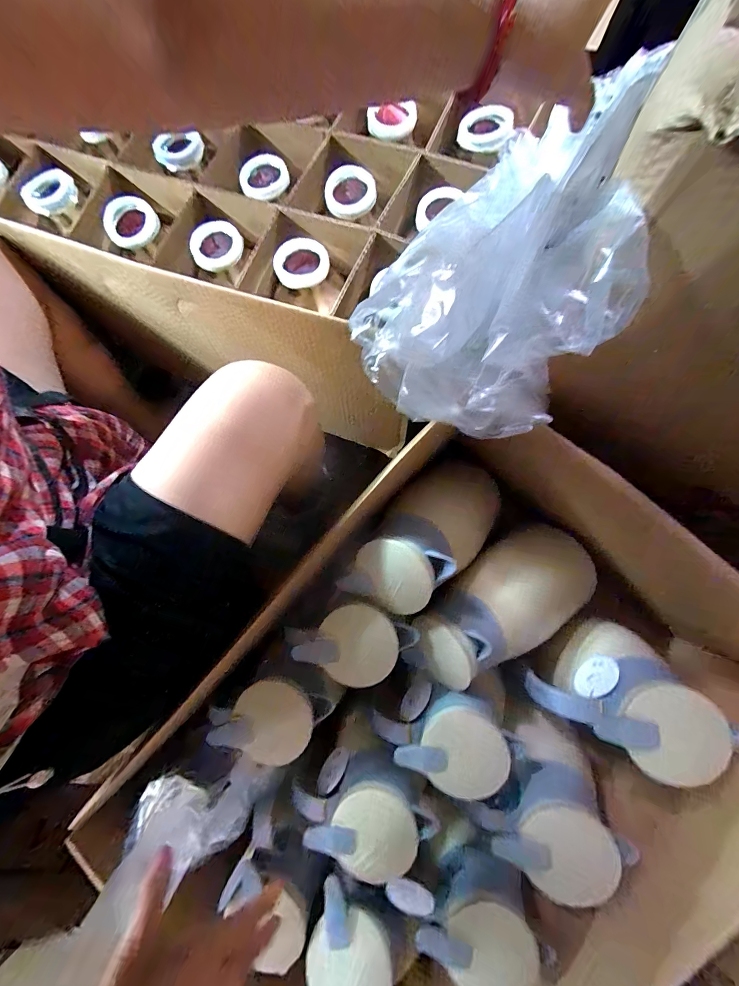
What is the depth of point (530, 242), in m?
0.212
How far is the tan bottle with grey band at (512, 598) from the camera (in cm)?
43.2
